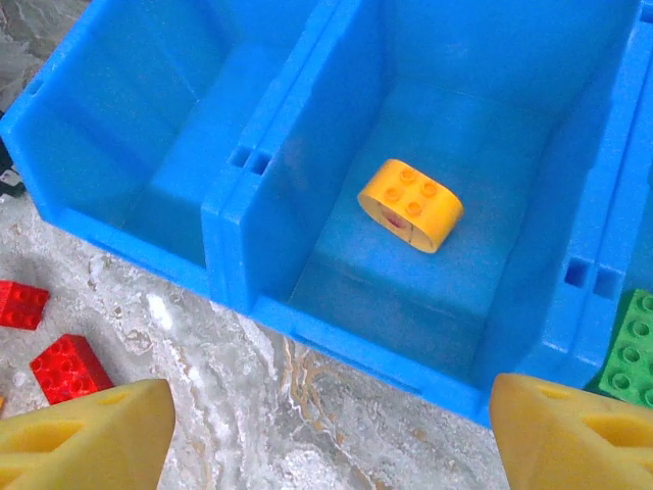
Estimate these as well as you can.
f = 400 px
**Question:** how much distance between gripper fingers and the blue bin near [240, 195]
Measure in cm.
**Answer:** Looks like 11.6 cm.

